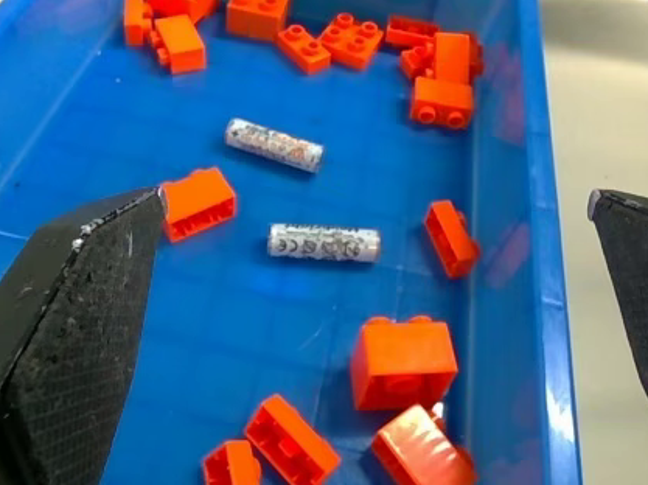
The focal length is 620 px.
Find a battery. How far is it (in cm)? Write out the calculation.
Position in the image: (296, 153)
Edge pixels: (226, 129), (320, 160)
Apparent size = √((320 - 226)² + (160 - 129)²) = 99 px
Real size ≈ 4.7 cm
Depth = focal length · real size / apparent size = 620 · 4.7 / 99 = 29.4 cm
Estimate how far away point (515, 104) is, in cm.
27.0
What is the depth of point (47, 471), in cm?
6.2
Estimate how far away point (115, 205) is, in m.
0.084
